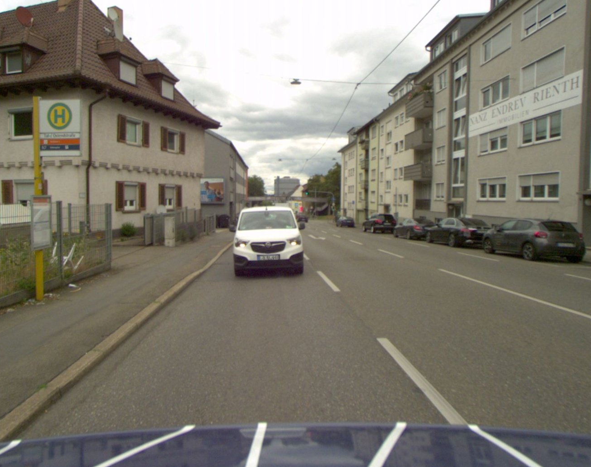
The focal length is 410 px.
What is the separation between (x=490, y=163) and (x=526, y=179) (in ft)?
11.3

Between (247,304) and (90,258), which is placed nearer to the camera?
(247,304)

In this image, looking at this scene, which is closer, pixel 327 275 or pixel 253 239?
pixel 253 239

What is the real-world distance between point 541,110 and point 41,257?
2200cm

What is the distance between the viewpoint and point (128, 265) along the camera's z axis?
11876 mm

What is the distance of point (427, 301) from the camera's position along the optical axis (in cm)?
776

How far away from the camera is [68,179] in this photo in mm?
15316

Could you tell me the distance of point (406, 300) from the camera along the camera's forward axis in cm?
789

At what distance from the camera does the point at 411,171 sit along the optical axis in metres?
35.4

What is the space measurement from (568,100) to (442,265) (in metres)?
11.2

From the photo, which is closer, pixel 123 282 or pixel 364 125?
pixel 123 282

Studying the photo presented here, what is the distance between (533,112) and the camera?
20997mm

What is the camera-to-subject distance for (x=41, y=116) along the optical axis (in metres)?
6.09

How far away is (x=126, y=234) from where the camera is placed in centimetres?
1763

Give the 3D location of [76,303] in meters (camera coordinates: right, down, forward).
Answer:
(-3.97, 1.25, 7.15)

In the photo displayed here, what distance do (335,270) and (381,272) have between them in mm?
1276

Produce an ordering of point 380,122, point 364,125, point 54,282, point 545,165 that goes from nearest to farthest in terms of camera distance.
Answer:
1. point 54,282
2. point 545,165
3. point 380,122
4. point 364,125

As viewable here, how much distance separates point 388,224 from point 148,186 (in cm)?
2094

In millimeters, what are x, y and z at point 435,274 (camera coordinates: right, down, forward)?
(3602, 1047, 11145)

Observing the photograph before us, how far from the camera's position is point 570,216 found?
18.7 m

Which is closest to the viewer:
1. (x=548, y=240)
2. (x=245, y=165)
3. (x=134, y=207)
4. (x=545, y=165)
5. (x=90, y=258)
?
(x=90, y=258)

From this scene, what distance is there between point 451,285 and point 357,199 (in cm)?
5229

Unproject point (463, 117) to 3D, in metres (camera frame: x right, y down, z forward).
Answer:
(11.23, -7.91, 28.62)
